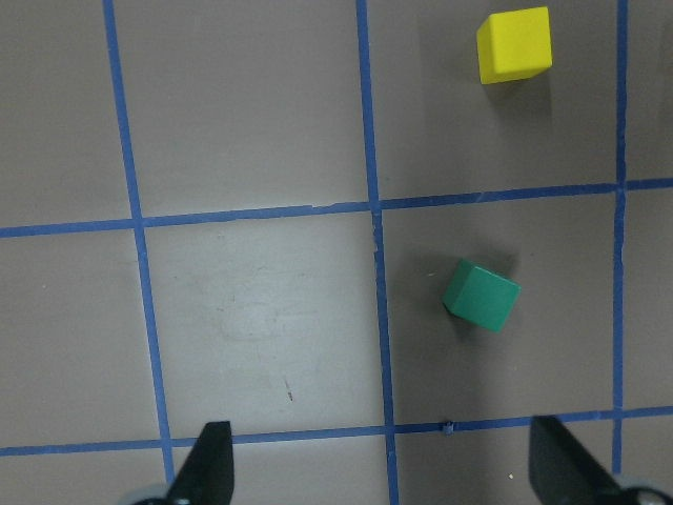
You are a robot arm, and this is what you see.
end effector advance needed to reach the yellow block seen at (515, 37) (meters):
0.28
alignment offset from the gripper's centerline to the yellow block seen at (515, 37) (meters; use signs: + is right and up):
(+0.14, +0.21)
depth reading for the green block seen at (480, 295) (meters):
0.45
the green block seen at (480, 295) lateral side relative to the gripper:
right
